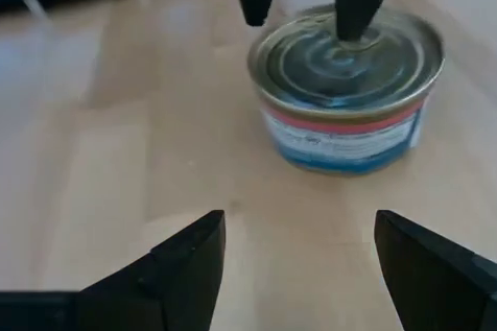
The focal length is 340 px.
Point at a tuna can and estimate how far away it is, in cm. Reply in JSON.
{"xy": [344, 93], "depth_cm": 15.5}
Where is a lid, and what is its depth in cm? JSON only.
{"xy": [330, 77], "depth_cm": 16.2}
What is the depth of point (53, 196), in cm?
20.6
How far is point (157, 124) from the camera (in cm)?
24.0
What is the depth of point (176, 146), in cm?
22.6
